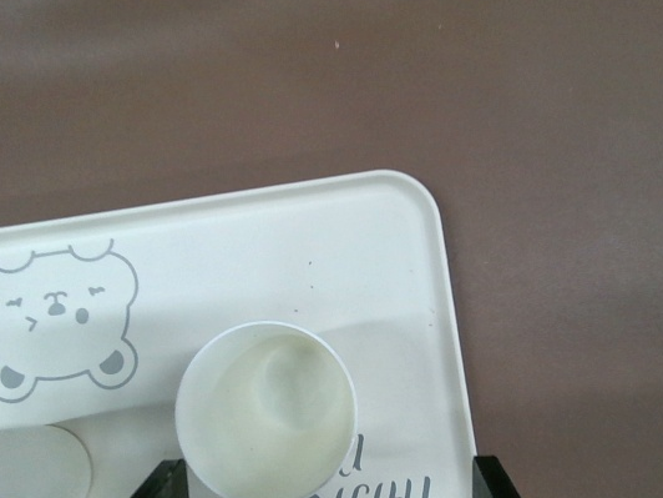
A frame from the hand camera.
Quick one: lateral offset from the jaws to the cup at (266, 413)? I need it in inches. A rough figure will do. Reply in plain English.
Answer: The lateral offset of the cup at (266, 413) from the gripper fingertips is 2 in left.
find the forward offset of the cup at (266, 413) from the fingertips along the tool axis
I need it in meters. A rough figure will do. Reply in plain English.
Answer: To be level with the cup at (266, 413), the gripper must still advance 0.12 m.
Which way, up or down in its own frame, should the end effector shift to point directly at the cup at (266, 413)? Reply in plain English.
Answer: In the gripper frame, pointing straight at the cup at (266, 413) requires the gripper to move down.
